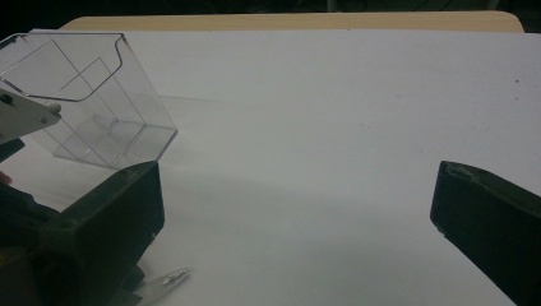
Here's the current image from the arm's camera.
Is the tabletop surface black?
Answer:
No, it's white.
How much more remote from the camera is pixel column 47, row 172 than the organizer near column 96, row 101? Round it. Spell it out.
Answer:
eight centimetres
Say the depth of pixel column 68, row 168. Round it. Spell it out.
Answer:
twenty-seven centimetres
How far does pixel column 258, row 251 lie from the point of view of this shot? Round it. Spell it out.
Answer:
eighteen centimetres
What's the camera depth reading for pixel column 165, row 172? Round it. Spell it out.
Answer:
twenty-four centimetres
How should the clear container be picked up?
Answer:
Grip one of its thin walls gently, since the clear plastic could crack or slip.
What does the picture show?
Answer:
Two dark gripper jaws are open over a white surface, with a clear plastic container at the upper left and a pen-like object near the bottom.
